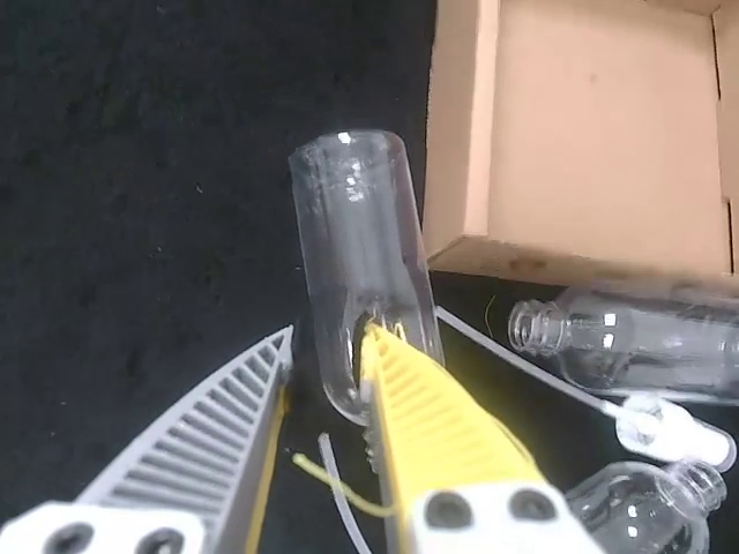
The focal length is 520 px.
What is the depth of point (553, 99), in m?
0.24
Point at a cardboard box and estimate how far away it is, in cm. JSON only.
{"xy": [583, 115], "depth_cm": 24.1}
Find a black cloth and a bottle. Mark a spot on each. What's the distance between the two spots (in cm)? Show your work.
Black cloth: pixel (155, 115), depth ≈ 20.4 cm
Bottle: pixel (614, 341), depth ≈ 18.2 cm
Difference across the image ≈ 18.8 cm
Depth difference = 20.4 − 18.2 = 2.2 cm
Distance = √(difference across the image² + depth difference²) = √(18.8² + 2.2²) = 18.9 cm
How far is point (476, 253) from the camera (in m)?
0.18
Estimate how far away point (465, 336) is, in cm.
20.7
